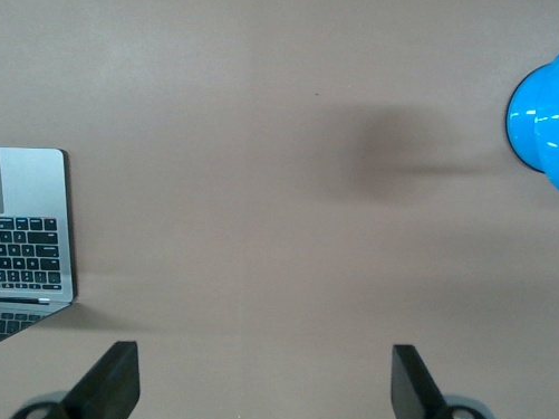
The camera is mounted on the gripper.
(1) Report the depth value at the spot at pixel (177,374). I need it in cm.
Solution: 62.7 centimeters
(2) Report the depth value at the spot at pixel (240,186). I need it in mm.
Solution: 569 millimeters
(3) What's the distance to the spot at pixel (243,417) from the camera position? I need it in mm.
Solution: 633 millimeters
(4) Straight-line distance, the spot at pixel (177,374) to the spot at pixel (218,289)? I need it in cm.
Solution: 14.2 centimeters
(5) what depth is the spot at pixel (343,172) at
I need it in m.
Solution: 0.557 meters
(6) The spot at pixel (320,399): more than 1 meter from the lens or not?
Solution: no
